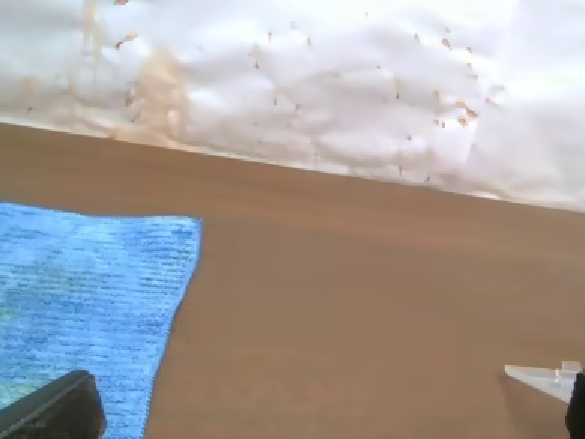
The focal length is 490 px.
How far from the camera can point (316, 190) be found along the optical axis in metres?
0.573

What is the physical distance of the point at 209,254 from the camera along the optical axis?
0.429 meters

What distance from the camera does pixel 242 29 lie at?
21.67 inches

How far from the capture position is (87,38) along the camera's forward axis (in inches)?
21.66

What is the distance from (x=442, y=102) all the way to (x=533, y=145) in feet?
0.461

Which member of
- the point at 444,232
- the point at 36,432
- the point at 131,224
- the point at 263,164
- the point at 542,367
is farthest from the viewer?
the point at 263,164

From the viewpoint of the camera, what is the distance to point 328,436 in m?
0.288

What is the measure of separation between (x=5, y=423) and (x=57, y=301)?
0.963ft

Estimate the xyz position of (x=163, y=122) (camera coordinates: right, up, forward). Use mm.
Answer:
(-154, 116, 594)

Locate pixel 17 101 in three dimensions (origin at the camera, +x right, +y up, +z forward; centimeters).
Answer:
(-31.6, 13.6, 57.9)

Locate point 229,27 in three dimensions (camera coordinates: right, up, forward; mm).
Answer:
(-69, 214, 549)

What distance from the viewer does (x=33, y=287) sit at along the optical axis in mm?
355

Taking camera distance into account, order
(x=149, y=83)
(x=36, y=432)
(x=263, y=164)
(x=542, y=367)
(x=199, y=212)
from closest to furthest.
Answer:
(x=36, y=432), (x=542, y=367), (x=199, y=212), (x=149, y=83), (x=263, y=164)

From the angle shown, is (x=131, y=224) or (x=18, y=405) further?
(x=131, y=224)

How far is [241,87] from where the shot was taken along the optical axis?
57.9 centimetres

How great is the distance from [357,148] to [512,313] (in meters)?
0.282

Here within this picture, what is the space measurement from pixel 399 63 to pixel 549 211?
290 millimetres

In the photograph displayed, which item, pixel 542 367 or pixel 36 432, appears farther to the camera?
pixel 542 367

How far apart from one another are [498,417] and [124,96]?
506 millimetres

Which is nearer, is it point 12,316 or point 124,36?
point 12,316

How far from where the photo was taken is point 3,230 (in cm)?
40.6

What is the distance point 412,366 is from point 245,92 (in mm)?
374

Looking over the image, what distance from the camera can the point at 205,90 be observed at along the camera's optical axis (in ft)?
1.902
